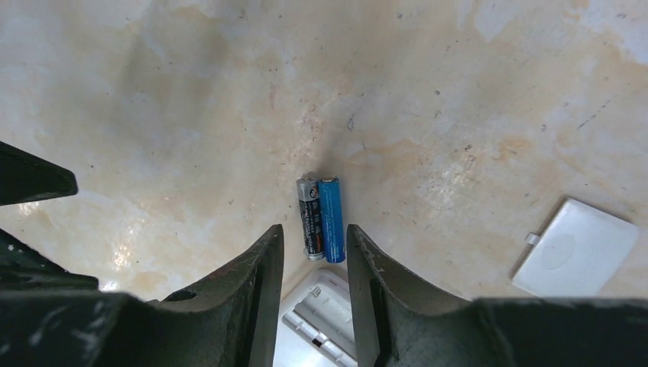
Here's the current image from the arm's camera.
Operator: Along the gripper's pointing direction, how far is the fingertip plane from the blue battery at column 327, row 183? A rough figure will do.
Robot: 21 mm.
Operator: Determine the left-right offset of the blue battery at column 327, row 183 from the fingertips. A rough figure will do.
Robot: Right 6 mm.
